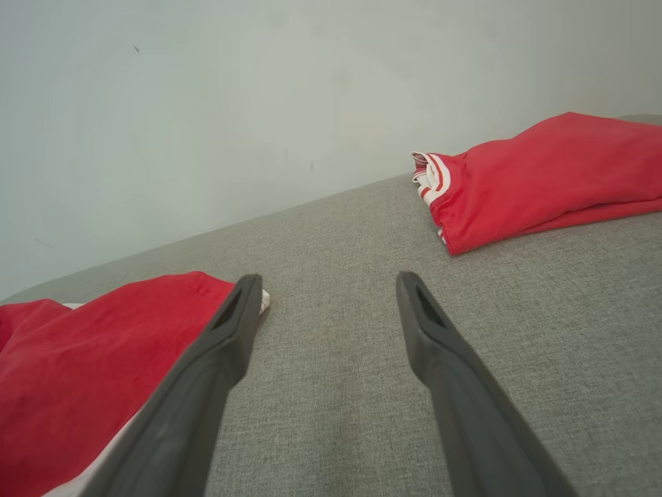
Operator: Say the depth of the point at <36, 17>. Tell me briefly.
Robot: The point at <36, 17> sits 45.7 cm from the camera.
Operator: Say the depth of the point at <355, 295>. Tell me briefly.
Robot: The point at <355, 295> sits 23.1 cm from the camera.
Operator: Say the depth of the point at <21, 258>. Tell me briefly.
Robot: The point at <21, 258> sits 67.0 cm from the camera.
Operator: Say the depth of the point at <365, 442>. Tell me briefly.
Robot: The point at <365, 442> sits 15.6 cm from the camera.
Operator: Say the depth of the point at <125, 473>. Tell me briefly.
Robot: The point at <125, 473> sits 5.3 cm from the camera.
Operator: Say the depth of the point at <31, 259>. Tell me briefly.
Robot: The point at <31, 259> sits 66.9 cm from the camera.
